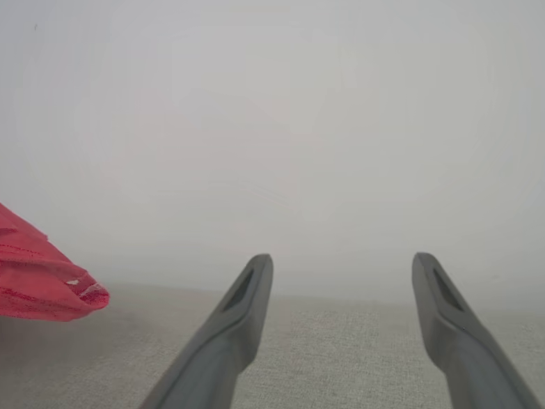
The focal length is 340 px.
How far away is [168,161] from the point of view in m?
0.571

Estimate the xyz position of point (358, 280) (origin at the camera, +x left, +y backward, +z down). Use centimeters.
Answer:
(-13.7, -54.1, 12.3)

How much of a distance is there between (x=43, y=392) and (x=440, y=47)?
544 mm

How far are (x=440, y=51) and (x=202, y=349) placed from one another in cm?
44.1

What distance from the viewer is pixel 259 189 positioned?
53.8 cm

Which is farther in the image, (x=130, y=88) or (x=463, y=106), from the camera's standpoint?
(x=130, y=88)

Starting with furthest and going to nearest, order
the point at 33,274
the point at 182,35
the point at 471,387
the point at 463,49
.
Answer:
the point at 182,35, the point at 463,49, the point at 33,274, the point at 471,387

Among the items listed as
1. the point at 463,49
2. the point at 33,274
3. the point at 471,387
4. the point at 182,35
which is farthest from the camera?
the point at 182,35

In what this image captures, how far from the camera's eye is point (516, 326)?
31.0cm

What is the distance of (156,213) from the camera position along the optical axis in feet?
2.024

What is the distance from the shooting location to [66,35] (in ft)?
1.790

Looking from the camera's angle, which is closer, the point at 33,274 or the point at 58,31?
the point at 33,274

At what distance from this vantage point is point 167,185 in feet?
1.931

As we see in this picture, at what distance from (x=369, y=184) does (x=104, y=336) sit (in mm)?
367

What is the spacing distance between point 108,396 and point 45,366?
9.8cm

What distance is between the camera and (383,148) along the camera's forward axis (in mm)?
457

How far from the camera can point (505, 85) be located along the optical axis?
382mm

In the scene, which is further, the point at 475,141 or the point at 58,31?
the point at 58,31

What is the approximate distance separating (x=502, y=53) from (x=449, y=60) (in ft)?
0.208

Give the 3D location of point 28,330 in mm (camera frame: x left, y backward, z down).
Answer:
(273, -434, 143)

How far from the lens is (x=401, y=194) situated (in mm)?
472

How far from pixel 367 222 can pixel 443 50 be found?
0.827 ft

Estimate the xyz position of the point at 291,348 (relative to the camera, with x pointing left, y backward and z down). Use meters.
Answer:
(-0.019, -0.331, 0.137)
